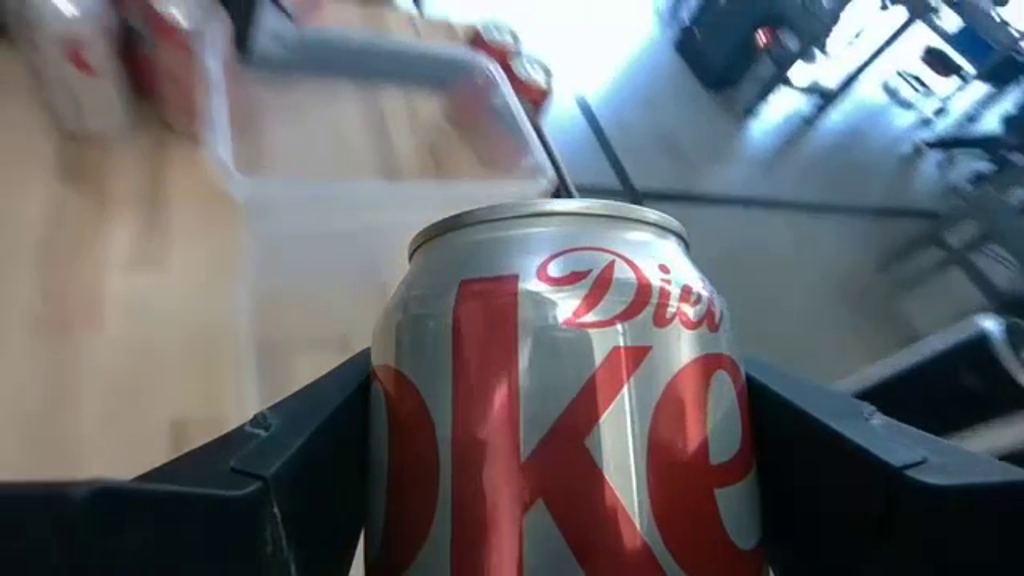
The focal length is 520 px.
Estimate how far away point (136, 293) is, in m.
0.405
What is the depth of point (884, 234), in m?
2.783
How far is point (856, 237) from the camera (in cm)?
265.3
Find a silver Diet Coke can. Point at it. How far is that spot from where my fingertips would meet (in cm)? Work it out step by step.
Where the fingertips would meet: pixel (560, 375), depth ≈ 10.9 cm
Silver Diet Coke can: pixel (560, 400), depth ≈ 7.1 cm
Forward = object depth − fingertip depth = 7.1 − 10.9 = -3.8 cm
Right of the fingertips ≈ -0.4 cm
Down from the fingertips ≈ -0.3 cm
Distance = √(forward² + right² + down²) = √((-3.8)² + (-0.4)² + (-0.3)²) = 3.8 cm
